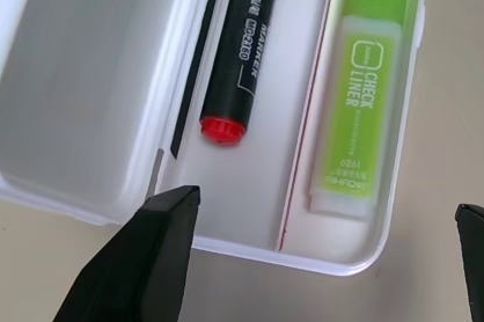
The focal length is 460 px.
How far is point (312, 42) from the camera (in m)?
0.18
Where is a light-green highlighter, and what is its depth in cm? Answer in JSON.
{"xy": [347, 175], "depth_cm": 16.4}
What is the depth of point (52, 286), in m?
0.17
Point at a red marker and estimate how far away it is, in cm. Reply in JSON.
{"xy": [234, 78], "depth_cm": 16.9}
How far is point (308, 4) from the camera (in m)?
0.19
